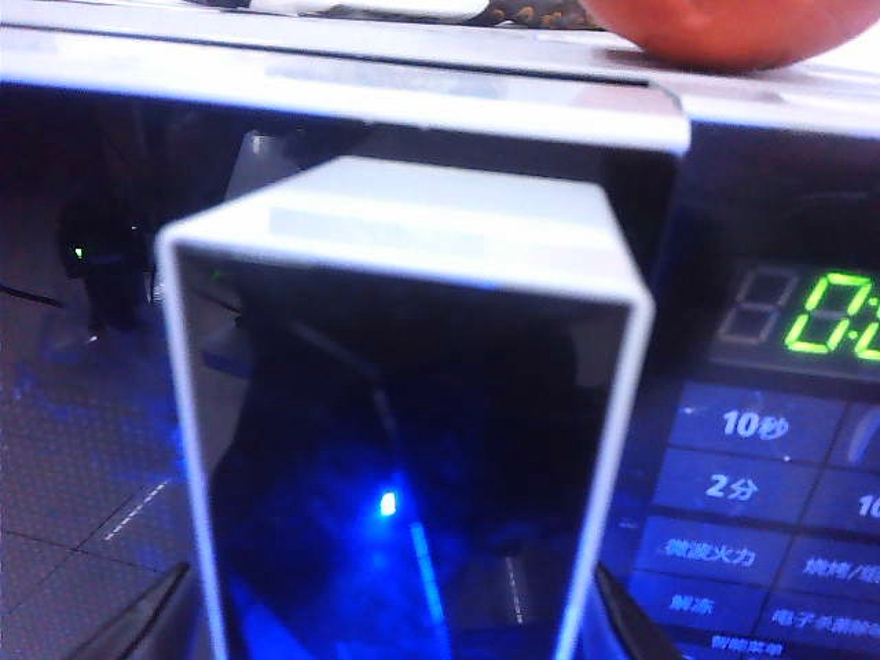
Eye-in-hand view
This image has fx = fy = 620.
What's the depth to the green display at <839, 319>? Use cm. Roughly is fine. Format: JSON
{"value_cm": 10}
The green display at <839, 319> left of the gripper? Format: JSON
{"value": false}
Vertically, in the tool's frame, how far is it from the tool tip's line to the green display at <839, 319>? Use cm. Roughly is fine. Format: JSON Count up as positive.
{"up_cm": 3}
